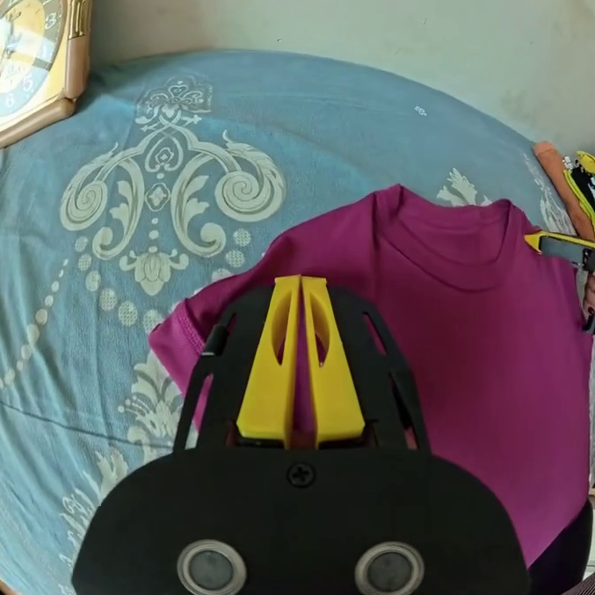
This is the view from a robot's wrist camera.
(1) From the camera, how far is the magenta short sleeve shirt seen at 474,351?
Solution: Approximately 26.0 centimetres
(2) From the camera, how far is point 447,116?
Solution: Approximately 40.1 centimetres
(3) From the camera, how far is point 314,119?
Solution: Approximately 31.2 centimetres
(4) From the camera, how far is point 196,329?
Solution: Approximately 18.2 centimetres
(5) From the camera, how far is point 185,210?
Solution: Approximately 24.4 centimetres
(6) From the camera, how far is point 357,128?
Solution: Approximately 32.3 centimetres
